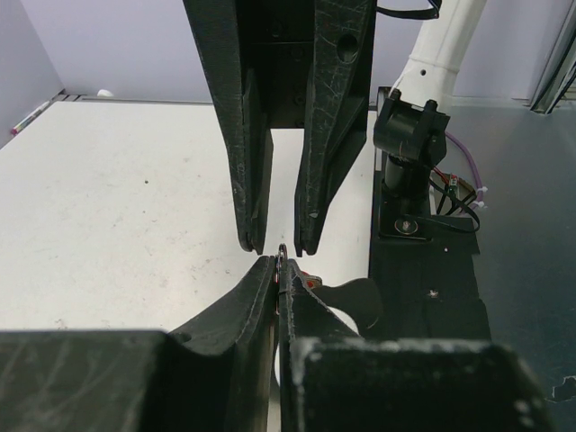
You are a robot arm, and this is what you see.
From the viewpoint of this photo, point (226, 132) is 15.3 cm away.
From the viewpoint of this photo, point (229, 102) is 15.1 cm away.
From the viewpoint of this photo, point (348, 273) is 48.8 cm away.
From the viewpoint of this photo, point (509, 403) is 3.0 cm away.
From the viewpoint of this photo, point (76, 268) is 52.5 cm away.
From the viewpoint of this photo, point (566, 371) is 38.1 cm away.
